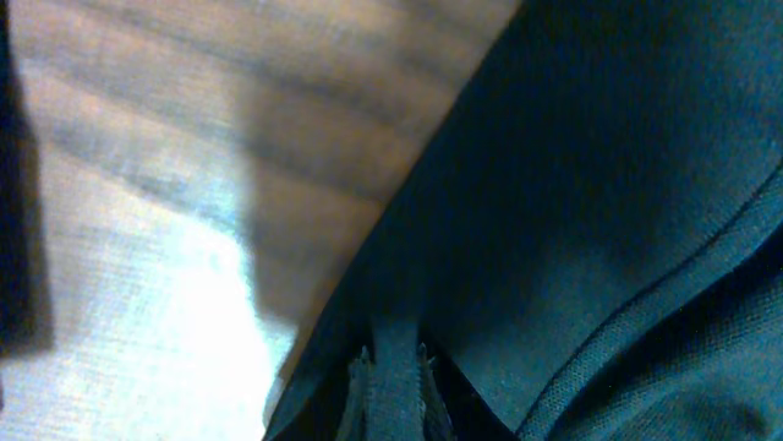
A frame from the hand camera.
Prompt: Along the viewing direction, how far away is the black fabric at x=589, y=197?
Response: 3.7 in from the camera.

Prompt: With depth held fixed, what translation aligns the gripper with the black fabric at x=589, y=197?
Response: Needs 1.9 in to the right and 1.4 in up to point at the black fabric at x=589, y=197.

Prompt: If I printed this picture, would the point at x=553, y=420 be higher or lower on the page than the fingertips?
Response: In the picture, the point at x=553, y=420 appears lower than the fingertips.

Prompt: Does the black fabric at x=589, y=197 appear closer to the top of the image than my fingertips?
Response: Yes.

